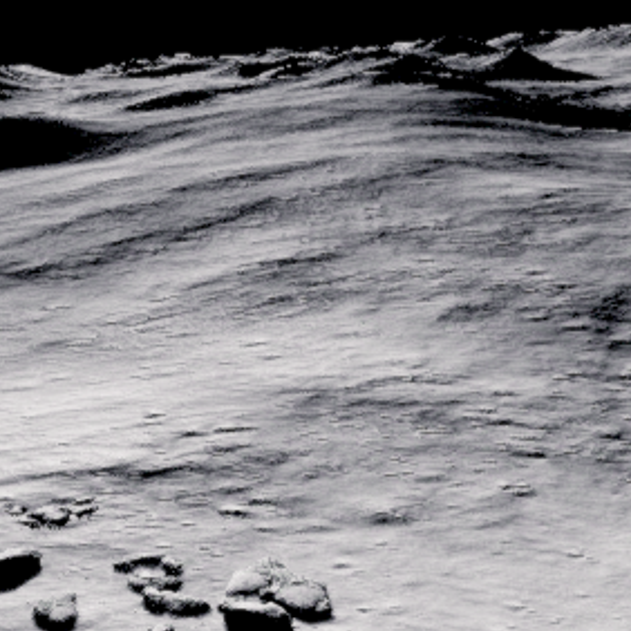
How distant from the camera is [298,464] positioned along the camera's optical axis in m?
21.7

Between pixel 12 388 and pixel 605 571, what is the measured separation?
26.4 meters

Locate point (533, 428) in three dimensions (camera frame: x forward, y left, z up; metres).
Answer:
(25.09, -7.60, -4.05)

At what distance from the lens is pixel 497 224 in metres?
57.9

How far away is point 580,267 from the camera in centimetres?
4643

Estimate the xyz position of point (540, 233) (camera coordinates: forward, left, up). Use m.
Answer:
(54.41, -16.57, 5.79)

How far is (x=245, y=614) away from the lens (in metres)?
13.2

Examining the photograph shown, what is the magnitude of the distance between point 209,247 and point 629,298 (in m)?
34.6

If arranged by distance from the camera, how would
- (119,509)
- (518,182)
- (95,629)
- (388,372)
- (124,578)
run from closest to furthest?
1. (95,629)
2. (124,578)
3. (119,509)
4. (388,372)
5. (518,182)

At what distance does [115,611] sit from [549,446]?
15.5 meters

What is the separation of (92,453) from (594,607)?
50.8 feet

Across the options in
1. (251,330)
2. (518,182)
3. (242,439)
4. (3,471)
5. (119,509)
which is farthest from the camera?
(518,182)

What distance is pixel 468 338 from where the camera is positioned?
35.6 m

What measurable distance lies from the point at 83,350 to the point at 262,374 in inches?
559

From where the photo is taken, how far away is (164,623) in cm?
1318

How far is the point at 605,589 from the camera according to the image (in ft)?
51.1

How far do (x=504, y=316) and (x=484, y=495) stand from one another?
20114mm

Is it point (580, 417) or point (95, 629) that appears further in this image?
point (580, 417)

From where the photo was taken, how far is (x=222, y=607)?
44.1 ft

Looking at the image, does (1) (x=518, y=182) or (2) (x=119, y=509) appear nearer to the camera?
(2) (x=119, y=509)

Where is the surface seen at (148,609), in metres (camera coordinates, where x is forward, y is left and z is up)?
(13.65, 3.32, -5.88)

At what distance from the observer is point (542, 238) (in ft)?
175

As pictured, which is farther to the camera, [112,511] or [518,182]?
[518,182]
